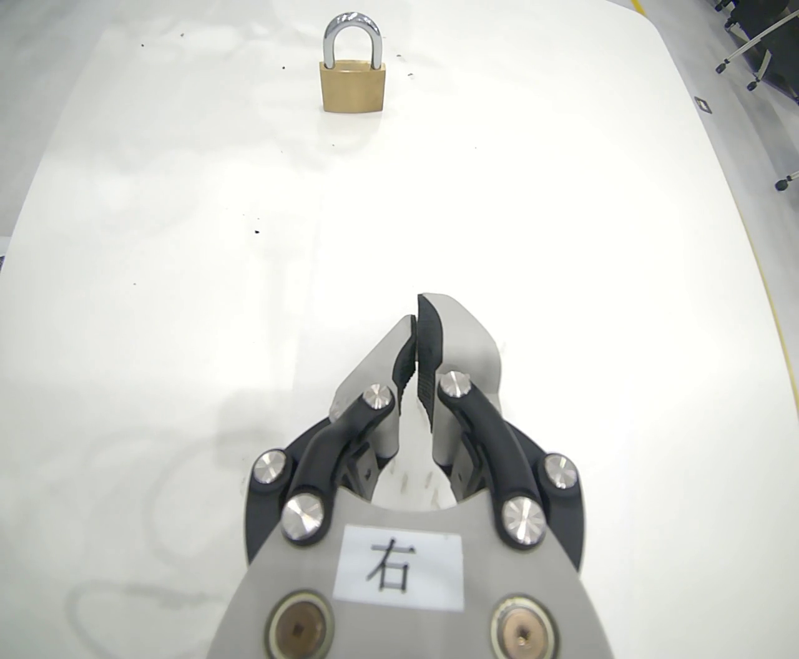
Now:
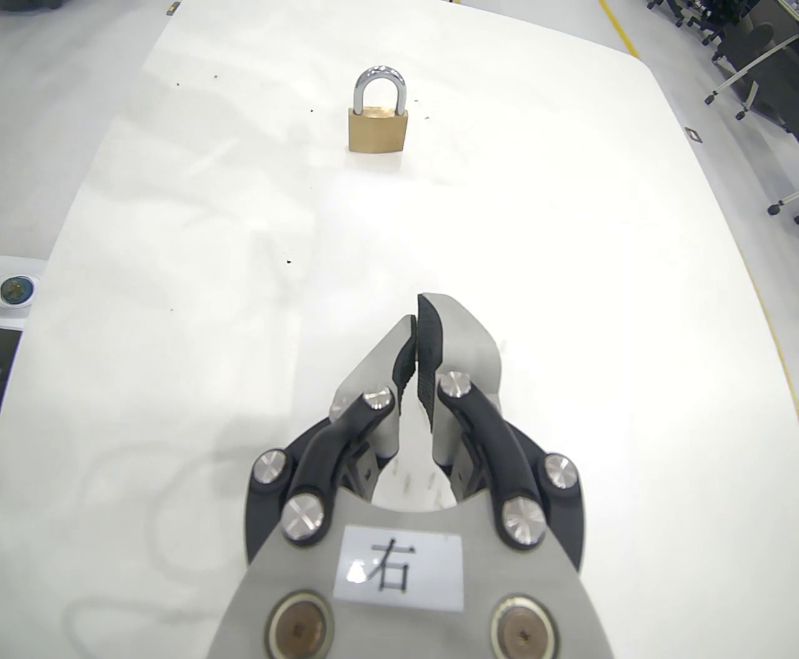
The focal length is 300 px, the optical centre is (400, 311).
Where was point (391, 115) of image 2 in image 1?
[366, 69]
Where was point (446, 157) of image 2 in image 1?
[429, 117]
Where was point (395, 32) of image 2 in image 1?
out of view
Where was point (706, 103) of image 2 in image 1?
[717, 72]
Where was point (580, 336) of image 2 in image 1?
[564, 308]
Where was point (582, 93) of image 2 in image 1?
[580, 50]
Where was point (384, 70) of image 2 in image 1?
[355, 17]
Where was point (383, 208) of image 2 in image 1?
[360, 173]
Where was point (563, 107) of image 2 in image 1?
[559, 64]
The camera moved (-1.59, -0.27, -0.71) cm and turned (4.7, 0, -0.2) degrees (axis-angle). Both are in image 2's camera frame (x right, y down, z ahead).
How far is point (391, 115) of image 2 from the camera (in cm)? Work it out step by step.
Match in image 1: (366, 69)
Lens distortion: small
With the camera's turn undone = (366, 69) rotated by (-4.7, 0, 0.2) degrees = (369, 107)
Shift in x = 369 - 391 = -22 px
Pixels from centre = 369 - 400 = -31 px
Depth = (focal length * move right - pixels from centre * move ahead) / shift = (300 * (-1.59) - (-31) * (-0.71)) / (-22) = (-477 - 22.01) / (-22) = -499.01 / (-22) = 22.7 cm
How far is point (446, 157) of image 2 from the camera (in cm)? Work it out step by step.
Match in image 1: (429, 117)
Lens distortion: small
With the camera's turn undone = (429, 117) rotated by (-4.7, 0, 0.2) degrees = (428, 150)
Shift in x = 428 - 446 = -18 px
Pixels from centre = 428 - 400 = 28 px
Depth = (focal length * move right - pixels from centre * move ahead) / shift = (300 * (-1.59) - 28 * (-0.71)) / (-18) = (-477 - (-19.88)) / (-18) = -457.12 / (-18) = 25.4 cm
